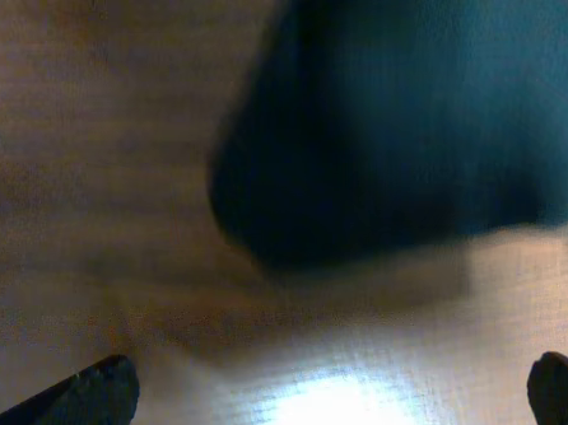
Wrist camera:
**Gripper-to-dark garment at 450,118 alignment offset, please. Give it in centimeters. Tell me briefly.**
It needs 3.3 cm right and 4.9 cm up.

**Along the direction of approach, how far does the dark garment at 450,118 lie ahead of the tips, in centimeters? Tell me briefly.**
Still 4.7 cm.

